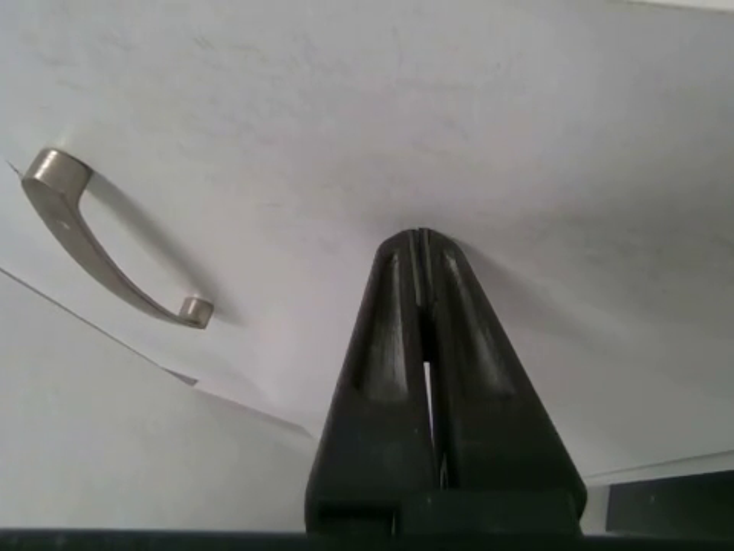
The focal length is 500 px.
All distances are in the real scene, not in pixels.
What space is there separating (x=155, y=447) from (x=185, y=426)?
0.200 feet

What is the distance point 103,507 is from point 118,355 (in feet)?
0.858

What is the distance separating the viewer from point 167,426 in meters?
0.883

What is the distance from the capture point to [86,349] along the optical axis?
3.202ft

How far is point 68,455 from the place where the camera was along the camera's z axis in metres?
0.885

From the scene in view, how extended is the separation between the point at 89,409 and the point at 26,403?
0.430 feet

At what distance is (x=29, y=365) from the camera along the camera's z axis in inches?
38.58

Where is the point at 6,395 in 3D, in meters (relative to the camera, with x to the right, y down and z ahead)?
(-0.679, 0.227, 0.956)

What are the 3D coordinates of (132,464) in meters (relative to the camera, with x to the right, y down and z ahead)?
(-0.400, 0.323, 0.861)

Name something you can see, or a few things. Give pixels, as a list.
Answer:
- metal handle (83, 245)

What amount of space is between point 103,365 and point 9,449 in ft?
0.671

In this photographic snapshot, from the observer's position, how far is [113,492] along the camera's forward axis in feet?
2.769

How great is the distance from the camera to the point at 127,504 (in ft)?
2.730

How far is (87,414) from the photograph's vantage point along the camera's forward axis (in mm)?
916

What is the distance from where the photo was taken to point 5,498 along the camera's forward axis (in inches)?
34.07
